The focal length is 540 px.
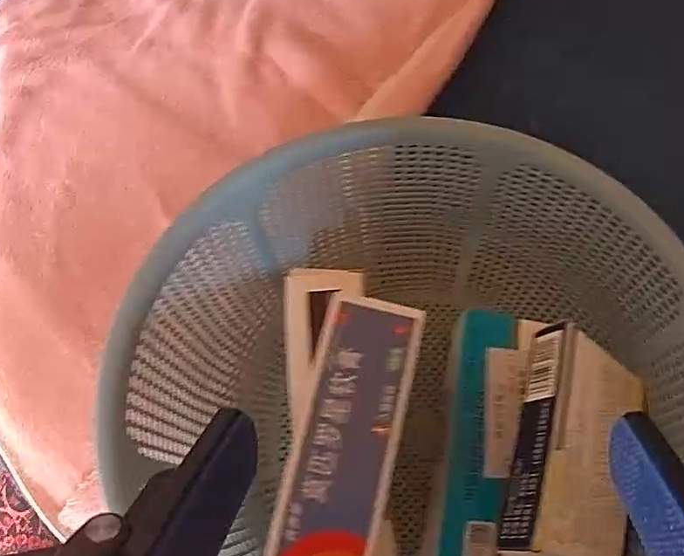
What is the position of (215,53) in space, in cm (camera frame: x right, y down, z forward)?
(-10.3, -17.1, 38.3)

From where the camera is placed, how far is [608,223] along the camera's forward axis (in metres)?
0.22

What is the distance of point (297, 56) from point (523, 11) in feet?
0.69

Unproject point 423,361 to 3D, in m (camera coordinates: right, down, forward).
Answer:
(0.040, 0.042, 0.264)

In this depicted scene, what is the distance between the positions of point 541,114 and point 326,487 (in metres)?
0.29

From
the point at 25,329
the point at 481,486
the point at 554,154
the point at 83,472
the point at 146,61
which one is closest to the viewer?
the point at 481,486

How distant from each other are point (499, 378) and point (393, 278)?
84 millimetres

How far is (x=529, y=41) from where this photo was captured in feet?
1.29

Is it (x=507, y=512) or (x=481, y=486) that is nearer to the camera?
(x=507, y=512)

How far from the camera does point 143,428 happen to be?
0.19 meters

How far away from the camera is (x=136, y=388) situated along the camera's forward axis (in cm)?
19.5

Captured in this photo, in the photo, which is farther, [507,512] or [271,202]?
[271,202]

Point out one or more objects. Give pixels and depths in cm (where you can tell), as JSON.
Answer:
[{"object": "pink blanket", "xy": [197, 44], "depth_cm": 39.1}, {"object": "round grey mesh basket", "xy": [232, 254]}]

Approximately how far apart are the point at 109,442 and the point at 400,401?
0.11m

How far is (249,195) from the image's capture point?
0.23 m

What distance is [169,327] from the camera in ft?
0.71

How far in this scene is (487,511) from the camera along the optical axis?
0.654 ft

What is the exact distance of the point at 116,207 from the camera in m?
0.32
